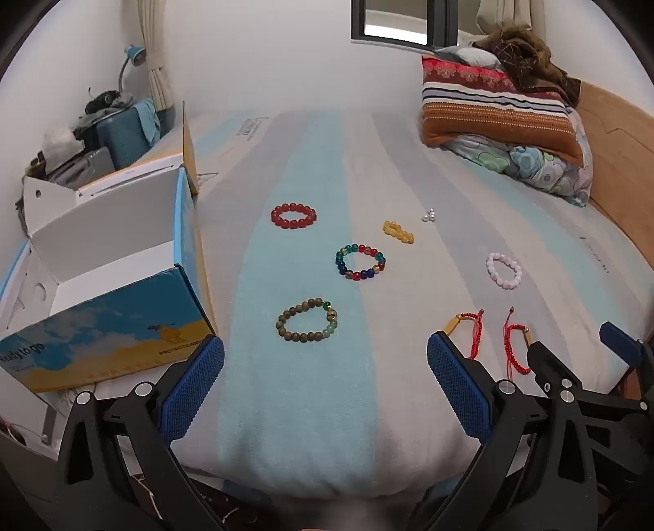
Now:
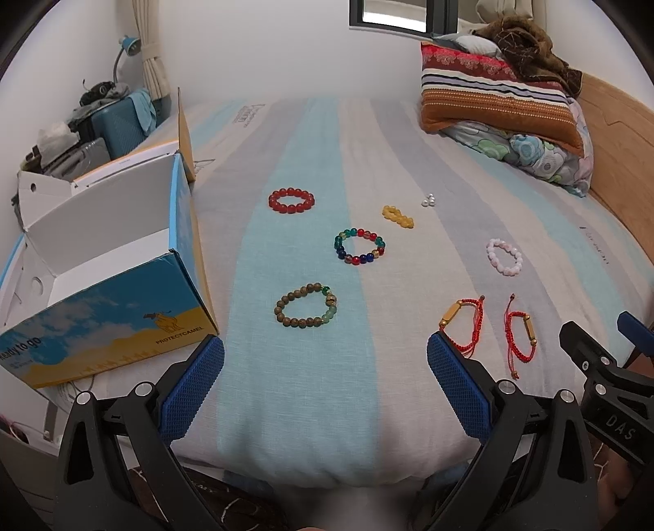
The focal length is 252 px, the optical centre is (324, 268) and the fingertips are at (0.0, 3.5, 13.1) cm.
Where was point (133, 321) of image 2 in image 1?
[137, 332]
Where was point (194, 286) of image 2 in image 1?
[198, 299]
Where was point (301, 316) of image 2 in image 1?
[302, 330]
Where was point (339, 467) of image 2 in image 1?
[337, 478]
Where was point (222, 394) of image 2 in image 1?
[223, 404]
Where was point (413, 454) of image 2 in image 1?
[410, 465]
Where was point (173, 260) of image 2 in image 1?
[178, 274]
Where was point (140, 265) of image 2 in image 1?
[145, 279]
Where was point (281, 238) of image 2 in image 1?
[283, 253]
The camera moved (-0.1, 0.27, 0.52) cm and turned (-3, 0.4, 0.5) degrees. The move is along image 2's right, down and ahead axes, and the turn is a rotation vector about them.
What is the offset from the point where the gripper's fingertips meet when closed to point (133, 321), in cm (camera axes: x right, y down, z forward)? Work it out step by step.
In image 1: (137, 332)
Lens distortion: too large to triangulate
Depth ~ 17.0 cm
Right of the camera ~ -16.8 cm
Down from the camera ~ 4.6 cm
Offset = (right, down, depth) - fingertips = (-16.8, 4.6, 17.0) - (0.0, 3.5, 13.1) = (-16.8, 1.1, 3.9) cm
Between the fingers? no
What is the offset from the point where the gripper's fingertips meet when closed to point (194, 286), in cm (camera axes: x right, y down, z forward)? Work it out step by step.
In image 1: (198, 299)
Lens distortion: too large to triangulate
Depth ~ 18.7 cm
Right of the camera ~ -10.7 cm
Down from the camera ~ 1.5 cm
Offset = (right, down, depth) - fingertips = (-10.7, 1.5, 18.7) - (0.0, 3.5, 13.1) = (-10.7, -2.0, 5.6) cm
Between the fingers? no
